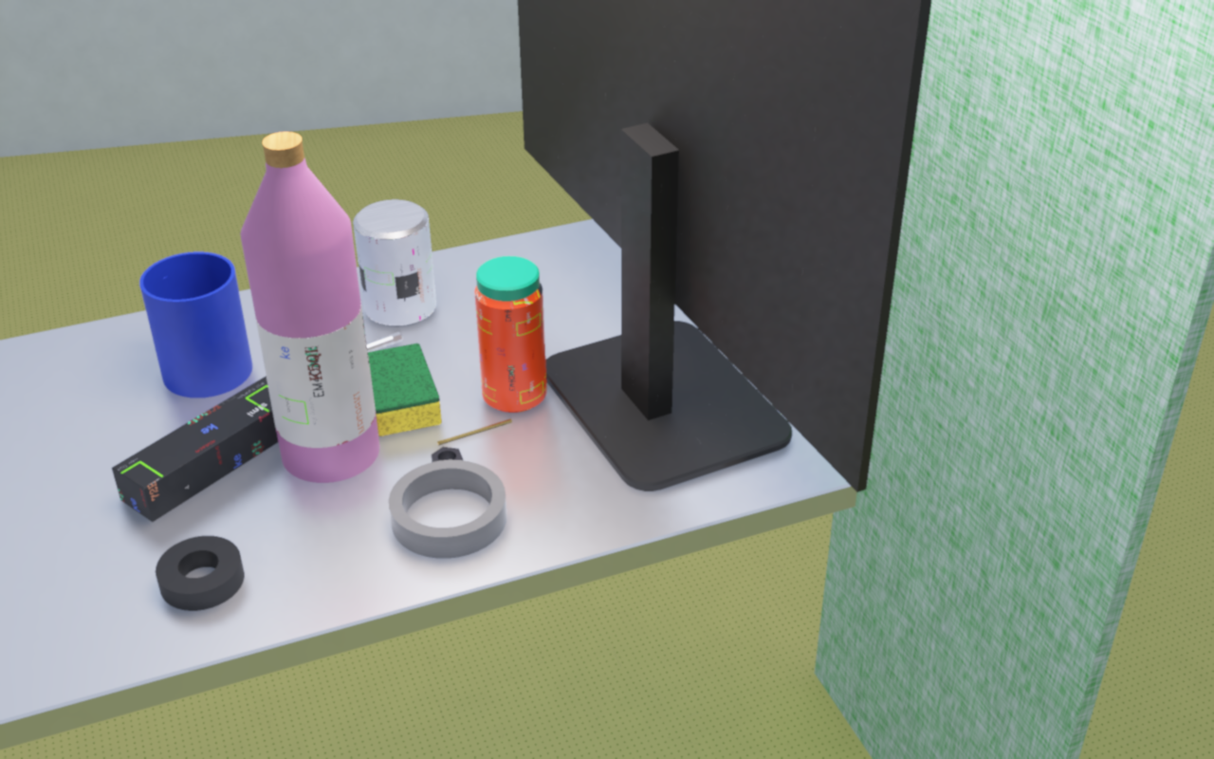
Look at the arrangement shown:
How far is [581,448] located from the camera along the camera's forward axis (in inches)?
50.74

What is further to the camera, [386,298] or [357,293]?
[386,298]

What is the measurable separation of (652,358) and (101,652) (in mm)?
517

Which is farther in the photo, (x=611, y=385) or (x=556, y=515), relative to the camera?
(x=611, y=385)

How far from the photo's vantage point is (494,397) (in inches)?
51.94

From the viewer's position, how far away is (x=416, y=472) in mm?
1225

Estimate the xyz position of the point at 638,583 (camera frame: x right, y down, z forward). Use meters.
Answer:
(0.055, 0.353, 2.456)

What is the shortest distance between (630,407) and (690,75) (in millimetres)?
344

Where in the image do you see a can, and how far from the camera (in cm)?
(395, 262), 139.8 cm

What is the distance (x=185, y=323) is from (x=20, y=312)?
2.063 metres

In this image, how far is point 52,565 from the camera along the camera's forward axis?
1.170m

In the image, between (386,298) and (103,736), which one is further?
(103,736)

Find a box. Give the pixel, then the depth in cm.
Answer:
[197, 453], 122.6 cm

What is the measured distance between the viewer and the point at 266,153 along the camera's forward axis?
109.7 centimetres

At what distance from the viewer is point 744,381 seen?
135.2 cm

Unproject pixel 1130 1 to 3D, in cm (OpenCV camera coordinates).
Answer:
(46.4, -33.5, 126.1)

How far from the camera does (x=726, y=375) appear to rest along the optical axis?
53.56 inches

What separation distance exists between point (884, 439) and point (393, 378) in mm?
802

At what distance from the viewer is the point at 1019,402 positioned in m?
1.567
